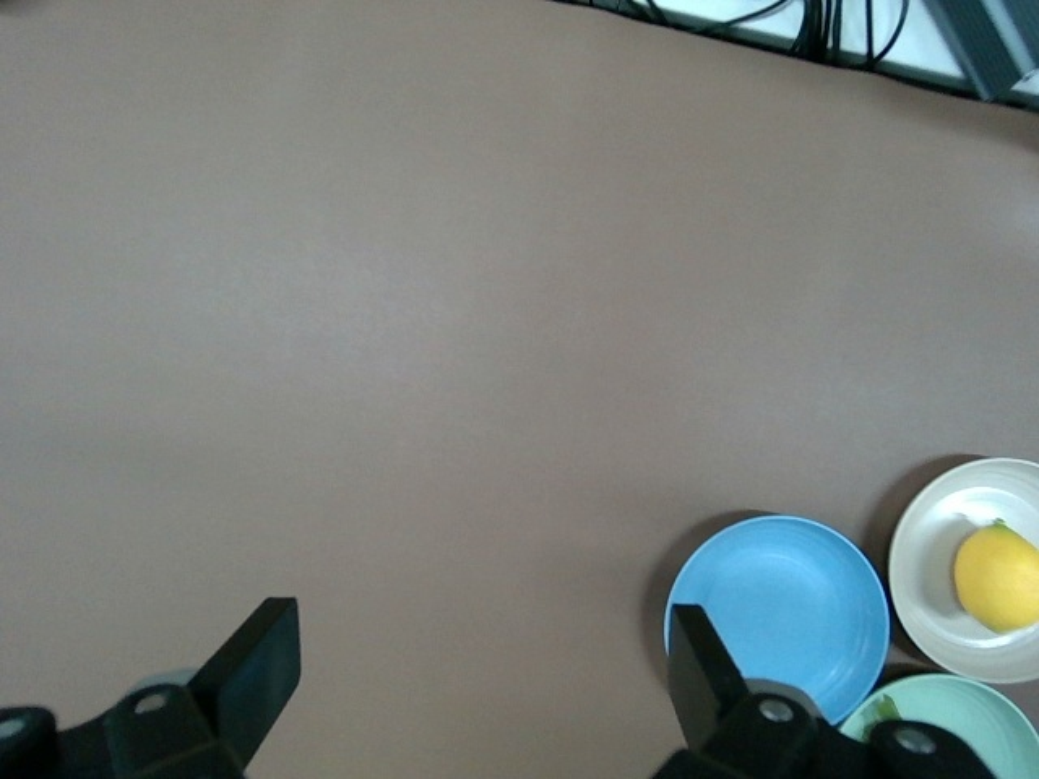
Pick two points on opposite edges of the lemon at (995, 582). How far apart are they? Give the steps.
True size ≈ 8.8 cm
Edge pixels: (995, 525), (995, 630)
Apparent size = 630 − 525 = 105 px
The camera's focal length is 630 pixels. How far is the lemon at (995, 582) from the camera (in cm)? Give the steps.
Distance from the camera = focal length × true size ÷ apparent size = 630 × 8.8 ÷ 105 = 52.8 cm
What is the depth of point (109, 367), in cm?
55.9
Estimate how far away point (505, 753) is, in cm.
56.7
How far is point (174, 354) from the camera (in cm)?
55.9
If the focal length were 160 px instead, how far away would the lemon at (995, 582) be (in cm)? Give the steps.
Distance from the camera = focal length × true size ÷ apparent size = 160 × 8.8 ÷ 105 = 13.4 cm
